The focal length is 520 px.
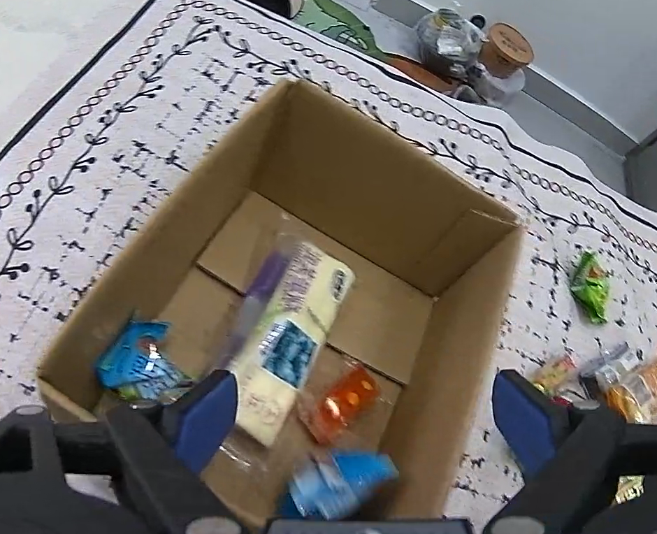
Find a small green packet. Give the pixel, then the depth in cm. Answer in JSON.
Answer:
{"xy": [592, 285], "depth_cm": 37.4}

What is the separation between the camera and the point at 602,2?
3.514ft

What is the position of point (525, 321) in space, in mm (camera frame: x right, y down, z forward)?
(144, 41, 361)

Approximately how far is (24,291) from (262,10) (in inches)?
12.44

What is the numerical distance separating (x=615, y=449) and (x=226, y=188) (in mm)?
227

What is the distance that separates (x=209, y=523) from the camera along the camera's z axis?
63mm

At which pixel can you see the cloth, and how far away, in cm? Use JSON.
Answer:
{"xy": [22, 236], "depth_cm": 25.8}

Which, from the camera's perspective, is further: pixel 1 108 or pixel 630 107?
pixel 630 107

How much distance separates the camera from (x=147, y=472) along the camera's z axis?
0.246 feet

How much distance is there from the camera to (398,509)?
20.4 centimetres

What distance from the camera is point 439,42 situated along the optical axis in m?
1.126

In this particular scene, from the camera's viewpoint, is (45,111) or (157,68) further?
(157,68)

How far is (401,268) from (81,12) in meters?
0.326

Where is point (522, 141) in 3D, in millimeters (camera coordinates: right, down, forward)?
(184, -120, 463)

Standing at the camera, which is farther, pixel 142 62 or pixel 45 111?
pixel 142 62

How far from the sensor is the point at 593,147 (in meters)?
1.379

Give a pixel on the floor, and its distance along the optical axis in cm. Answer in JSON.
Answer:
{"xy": [562, 128], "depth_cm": 135.2}

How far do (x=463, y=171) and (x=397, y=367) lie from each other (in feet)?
0.617

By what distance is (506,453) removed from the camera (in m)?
0.306

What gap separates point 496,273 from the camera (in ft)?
0.839

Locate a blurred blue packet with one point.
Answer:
(340,484)

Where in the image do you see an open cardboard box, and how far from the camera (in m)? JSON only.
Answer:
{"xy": [470, 278], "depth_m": 0.290}

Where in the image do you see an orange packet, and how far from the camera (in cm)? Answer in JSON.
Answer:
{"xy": [344, 400], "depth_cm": 25.7}
